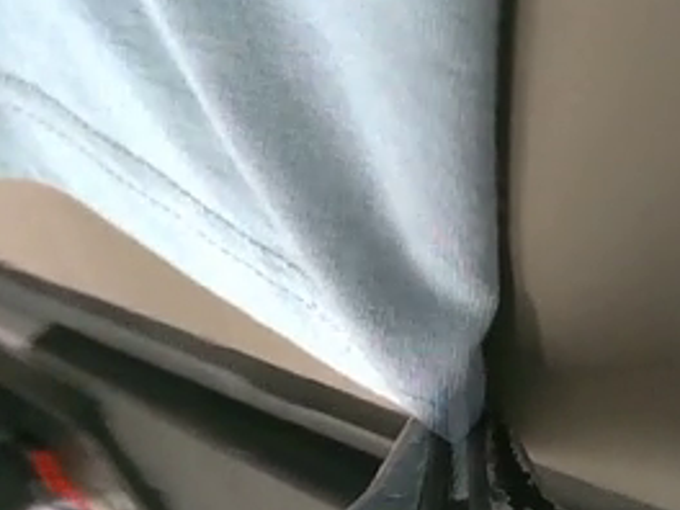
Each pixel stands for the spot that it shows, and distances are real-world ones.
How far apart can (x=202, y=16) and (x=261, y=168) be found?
0.068 ft

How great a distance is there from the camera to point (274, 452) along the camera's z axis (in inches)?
9.32

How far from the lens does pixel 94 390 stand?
0.316m

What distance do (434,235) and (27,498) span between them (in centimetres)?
30.5

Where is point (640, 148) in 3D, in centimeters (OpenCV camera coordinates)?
(2.8, -1.0, 9.1)

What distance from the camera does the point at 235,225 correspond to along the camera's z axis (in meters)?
0.161

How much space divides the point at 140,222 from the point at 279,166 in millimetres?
54

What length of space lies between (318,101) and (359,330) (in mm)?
33

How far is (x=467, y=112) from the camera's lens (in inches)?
4.16

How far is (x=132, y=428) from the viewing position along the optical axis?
30.7 cm

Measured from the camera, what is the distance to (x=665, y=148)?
3.49 inches

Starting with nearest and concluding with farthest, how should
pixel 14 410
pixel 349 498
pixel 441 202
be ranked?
pixel 441 202 → pixel 349 498 → pixel 14 410

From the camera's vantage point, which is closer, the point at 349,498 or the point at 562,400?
the point at 562,400

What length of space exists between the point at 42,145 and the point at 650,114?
0.132 meters

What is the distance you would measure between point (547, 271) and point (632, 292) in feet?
0.038

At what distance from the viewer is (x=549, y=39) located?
0.091m

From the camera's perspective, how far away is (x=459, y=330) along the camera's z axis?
0.131 m

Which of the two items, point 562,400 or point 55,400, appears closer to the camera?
point 562,400

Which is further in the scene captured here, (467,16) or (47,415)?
(47,415)

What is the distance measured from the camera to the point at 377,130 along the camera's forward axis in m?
0.120

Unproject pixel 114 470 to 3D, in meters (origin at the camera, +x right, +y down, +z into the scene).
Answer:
(-0.070, 0.068, 0.329)

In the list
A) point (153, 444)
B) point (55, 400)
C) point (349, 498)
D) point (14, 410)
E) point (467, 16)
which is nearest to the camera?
point (467, 16)

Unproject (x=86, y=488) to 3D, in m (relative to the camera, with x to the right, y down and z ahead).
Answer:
(-0.089, 0.083, 0.373)
